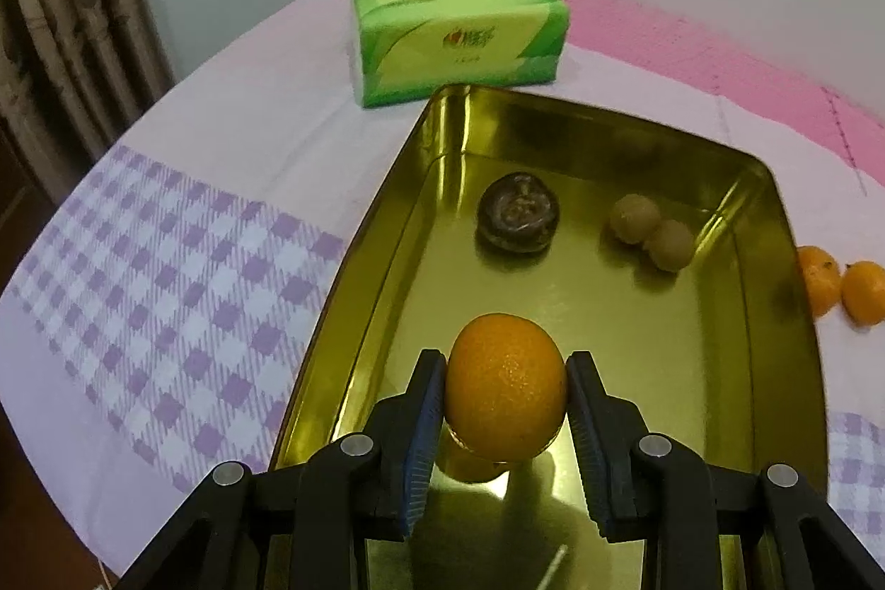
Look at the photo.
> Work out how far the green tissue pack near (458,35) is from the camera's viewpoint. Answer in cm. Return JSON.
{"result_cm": 23.5}
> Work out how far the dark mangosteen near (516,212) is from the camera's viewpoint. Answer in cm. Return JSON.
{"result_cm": 19.2}
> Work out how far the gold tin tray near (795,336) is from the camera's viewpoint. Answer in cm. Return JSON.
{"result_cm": 14.8}
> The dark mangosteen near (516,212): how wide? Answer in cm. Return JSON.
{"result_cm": 3.7}
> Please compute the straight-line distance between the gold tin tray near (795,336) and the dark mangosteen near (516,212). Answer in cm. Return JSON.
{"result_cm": 13.3}
